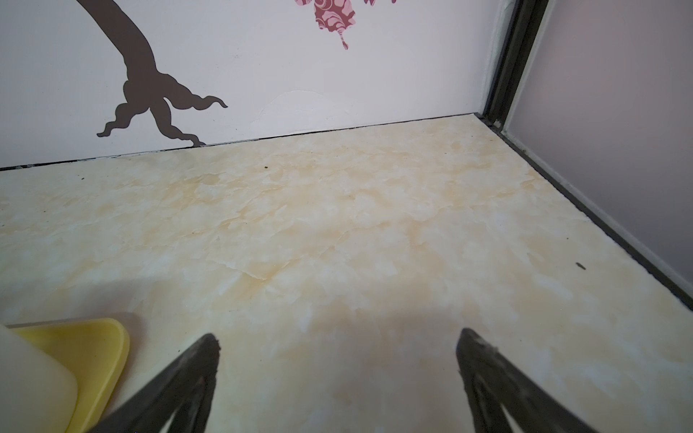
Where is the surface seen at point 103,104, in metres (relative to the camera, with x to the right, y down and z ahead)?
(-0.418, -0.169, 0.435)

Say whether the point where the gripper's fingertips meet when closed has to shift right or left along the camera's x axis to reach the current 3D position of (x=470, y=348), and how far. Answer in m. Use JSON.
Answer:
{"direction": "right", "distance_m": 0.049}

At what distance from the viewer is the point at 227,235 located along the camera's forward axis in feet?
0.89

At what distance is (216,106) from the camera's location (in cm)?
44.5

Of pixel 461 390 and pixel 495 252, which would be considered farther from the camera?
pixel 495 252

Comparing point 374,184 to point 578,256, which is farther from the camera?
point 374,184

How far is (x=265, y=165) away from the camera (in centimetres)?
36.8

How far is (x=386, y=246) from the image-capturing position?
0.24m

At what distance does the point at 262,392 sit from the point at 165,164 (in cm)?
37.6

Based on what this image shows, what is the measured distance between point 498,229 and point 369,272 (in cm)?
13.6

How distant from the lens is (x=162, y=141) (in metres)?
0.47

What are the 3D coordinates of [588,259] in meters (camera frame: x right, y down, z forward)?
(0.214, 0.043, 0.206)

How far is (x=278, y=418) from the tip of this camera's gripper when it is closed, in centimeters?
10.1

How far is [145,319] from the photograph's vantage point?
209 millimetres

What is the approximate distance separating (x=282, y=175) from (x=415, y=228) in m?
0.20

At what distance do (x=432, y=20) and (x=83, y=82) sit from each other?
59.1 centimetres

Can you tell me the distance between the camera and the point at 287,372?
17.0 cm

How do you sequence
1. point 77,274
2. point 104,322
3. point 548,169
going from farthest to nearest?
point 548,169 → point 77,274 → point 104,322

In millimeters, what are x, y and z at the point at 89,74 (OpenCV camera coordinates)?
(-415, -207, 407)

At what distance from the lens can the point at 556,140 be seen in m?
0.34

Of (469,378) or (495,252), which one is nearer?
(469,378)

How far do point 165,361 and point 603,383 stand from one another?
29.4cm

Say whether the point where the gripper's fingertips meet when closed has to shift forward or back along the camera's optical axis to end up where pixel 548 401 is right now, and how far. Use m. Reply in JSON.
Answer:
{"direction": "back", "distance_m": 0.034}

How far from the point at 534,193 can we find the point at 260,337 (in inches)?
12.10

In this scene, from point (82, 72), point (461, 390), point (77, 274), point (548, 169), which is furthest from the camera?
point (82, 72)

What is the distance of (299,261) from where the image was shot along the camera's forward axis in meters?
0.24

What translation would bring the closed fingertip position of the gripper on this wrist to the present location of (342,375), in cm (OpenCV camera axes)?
(0.5, 5.8, 7.1)
